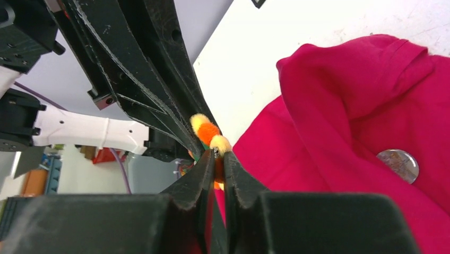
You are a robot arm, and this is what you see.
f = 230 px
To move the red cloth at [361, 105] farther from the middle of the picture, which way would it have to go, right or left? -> right
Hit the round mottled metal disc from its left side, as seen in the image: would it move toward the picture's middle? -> no
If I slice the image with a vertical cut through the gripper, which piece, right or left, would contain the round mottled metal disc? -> right
